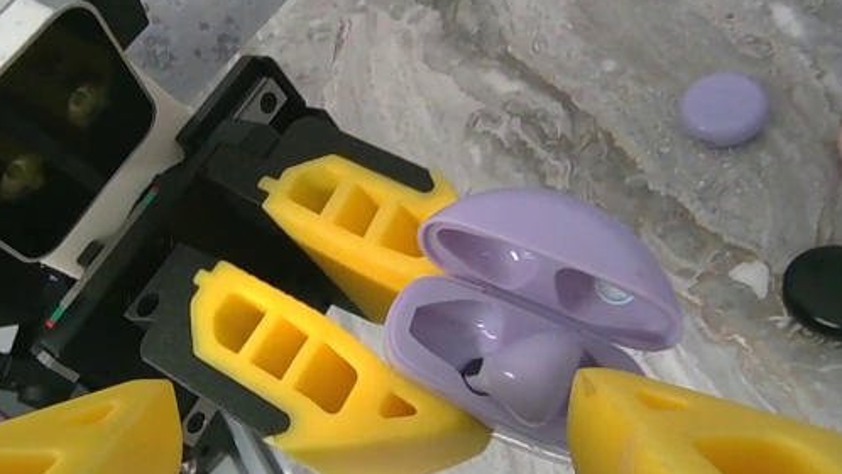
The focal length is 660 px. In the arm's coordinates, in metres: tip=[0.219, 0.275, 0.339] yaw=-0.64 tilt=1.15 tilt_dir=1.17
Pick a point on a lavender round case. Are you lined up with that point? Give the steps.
Lavender round case: pixel (550, 276)
Where the gripper would land if it went straight down: (466, 453)
Offset right in the image ~ 0.022 m
Offset up in the image ~ 0.025 m
Image right, in the arm's axes = (cos(yaw), sin(yaw)) = (cos(-0.64), sin(-0.64)) = (0.802, -0.597)
Image up, in the arm's axes = (-sin(yaw), cos(yaw)) = (0.597, 0.802)
Move = offset right * image right + offset up * image up = 0.022 * (0.802, -0.597) + 0.025 * (0.597, 0.802) = (0.033, 0.007) m
Goal = tip + move = (0.219, 0.275) + (0.033, 0.007) = (0.252, 0.282) m
Length of the move = sqrt(0.033**2 + 0.007**2) = 0.034 m
Lined up (within 0.02 m)? 0.034 >= 0.02, so no
